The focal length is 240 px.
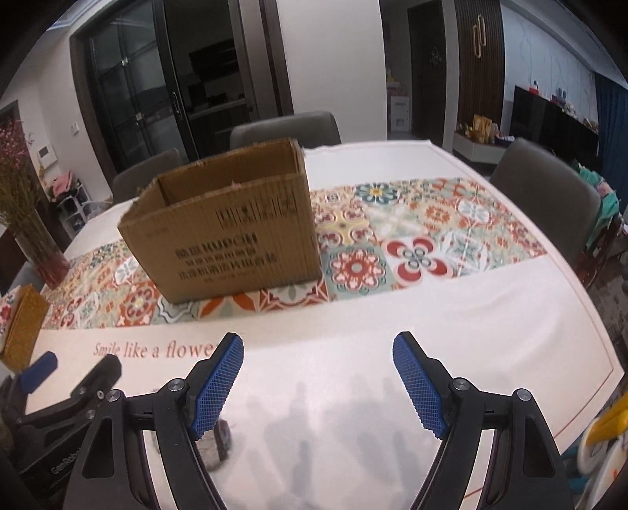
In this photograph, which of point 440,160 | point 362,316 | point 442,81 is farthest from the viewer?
point 442,81

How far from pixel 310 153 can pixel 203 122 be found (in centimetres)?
318.4

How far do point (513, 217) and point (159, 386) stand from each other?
0.689 meters

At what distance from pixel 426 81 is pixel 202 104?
3249 mm

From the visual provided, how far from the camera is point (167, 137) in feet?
4.363

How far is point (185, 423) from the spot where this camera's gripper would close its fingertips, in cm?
8.4

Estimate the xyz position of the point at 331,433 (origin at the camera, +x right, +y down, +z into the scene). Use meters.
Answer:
(0.013, 0.156, 0.194)

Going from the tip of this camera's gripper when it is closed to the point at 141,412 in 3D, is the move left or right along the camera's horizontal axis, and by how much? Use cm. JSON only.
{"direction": "left", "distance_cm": 6.6}

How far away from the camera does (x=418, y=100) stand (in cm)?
259.9

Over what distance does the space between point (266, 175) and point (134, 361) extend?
1.147 feet

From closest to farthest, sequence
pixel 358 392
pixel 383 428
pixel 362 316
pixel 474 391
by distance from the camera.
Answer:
1. pixel 474 391
2. pixel 383 428
3. pixel 358 392
4. pixel 362 316

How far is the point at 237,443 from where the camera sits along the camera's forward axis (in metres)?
0.190

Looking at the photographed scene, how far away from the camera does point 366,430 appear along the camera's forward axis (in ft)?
0.626

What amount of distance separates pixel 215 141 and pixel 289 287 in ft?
11.809

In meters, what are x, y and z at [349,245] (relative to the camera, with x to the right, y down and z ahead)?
(0.049, -0.039, 0.371)

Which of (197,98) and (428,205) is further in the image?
(197,98)

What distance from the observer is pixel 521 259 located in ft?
1.003

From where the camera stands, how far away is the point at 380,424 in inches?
7.63

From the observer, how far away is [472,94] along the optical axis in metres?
1.653

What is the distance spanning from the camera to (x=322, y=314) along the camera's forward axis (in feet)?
0.954

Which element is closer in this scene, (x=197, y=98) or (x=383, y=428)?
(x=383, y=428)

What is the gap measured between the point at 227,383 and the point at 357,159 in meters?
0.644

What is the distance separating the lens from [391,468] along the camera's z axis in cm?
16.0

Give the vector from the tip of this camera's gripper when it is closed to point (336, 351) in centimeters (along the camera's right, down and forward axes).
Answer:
(1.9, 5.2, 12.6)

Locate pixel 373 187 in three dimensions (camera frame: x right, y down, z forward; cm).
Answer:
(12.1, -17.8, 49.2)

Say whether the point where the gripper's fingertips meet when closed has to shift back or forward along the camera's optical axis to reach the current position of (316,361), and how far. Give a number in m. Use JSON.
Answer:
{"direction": "forward", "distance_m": 0.120}

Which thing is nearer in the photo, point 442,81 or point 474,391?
point 474,391
